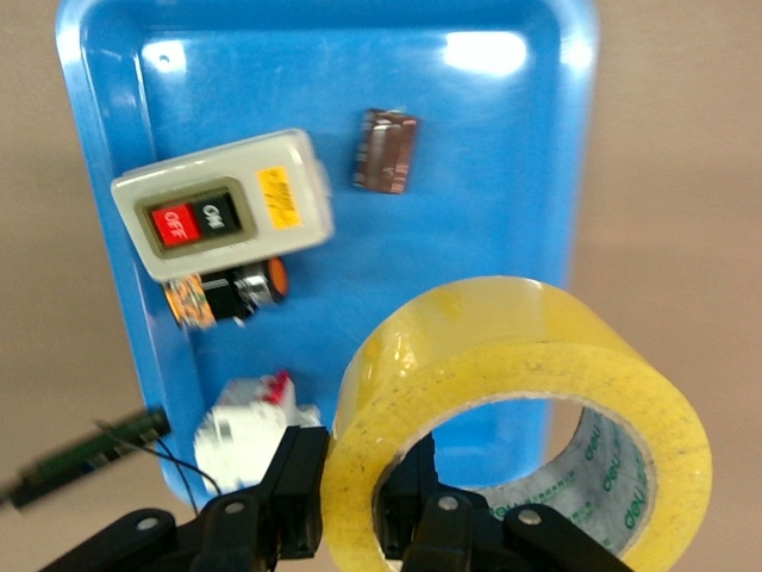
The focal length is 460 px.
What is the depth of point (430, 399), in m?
0.11
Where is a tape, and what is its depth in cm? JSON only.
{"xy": [512, 358], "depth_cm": 10.7}
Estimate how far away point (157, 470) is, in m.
0.35
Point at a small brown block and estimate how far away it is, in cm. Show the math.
Position in the image: (383, 150)
Edge pixels: (377, 193), (394, 110)
Span in pixels = √((394 - 377)² + (193 - 110)²) = 85 px
Physical span ≈ 4.4 cm
Distance from the camera = focal length · physical span / span in pixels = 460 · 4.4 / 85 = 23.8 cm
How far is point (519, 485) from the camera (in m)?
0.18
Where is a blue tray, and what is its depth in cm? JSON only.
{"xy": [476, 179], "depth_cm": 27.6}
